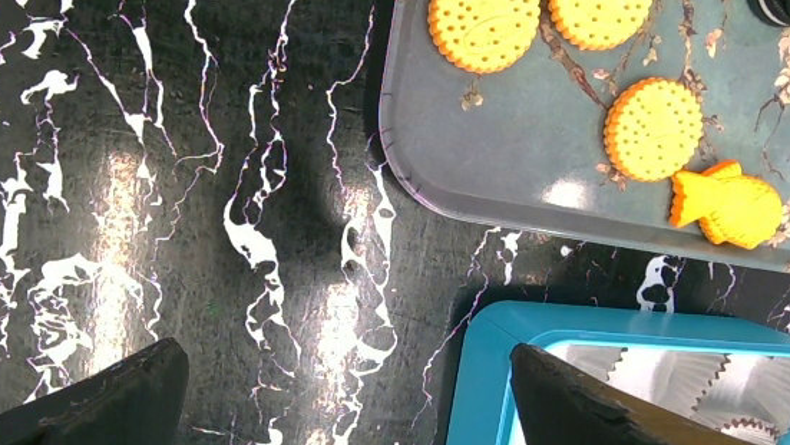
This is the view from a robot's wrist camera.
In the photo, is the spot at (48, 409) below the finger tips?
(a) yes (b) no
a
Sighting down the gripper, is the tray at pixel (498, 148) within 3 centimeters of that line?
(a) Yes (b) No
b
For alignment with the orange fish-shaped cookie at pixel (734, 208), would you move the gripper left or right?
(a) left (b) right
b
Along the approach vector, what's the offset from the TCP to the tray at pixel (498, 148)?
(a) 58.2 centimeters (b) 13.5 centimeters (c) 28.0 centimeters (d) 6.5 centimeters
b
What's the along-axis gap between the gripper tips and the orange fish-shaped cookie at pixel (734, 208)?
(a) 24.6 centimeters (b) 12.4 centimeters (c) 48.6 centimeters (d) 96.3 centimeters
b
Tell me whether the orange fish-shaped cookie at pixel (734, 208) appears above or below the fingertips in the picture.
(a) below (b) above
b
